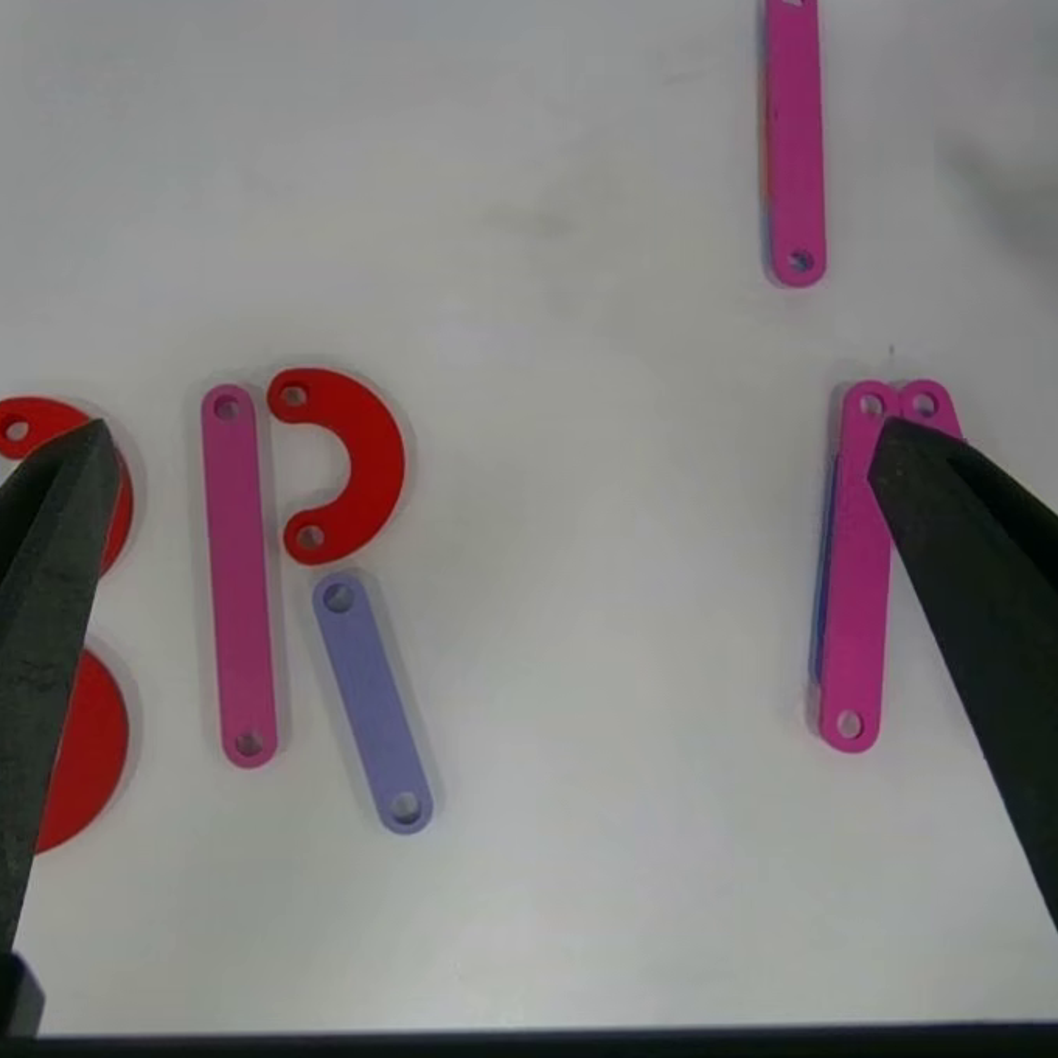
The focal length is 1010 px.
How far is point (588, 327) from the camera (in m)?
0.369
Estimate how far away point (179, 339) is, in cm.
36.0
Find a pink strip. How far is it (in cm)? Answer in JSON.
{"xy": [240, 580], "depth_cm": 33.6}
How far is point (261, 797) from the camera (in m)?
0.325
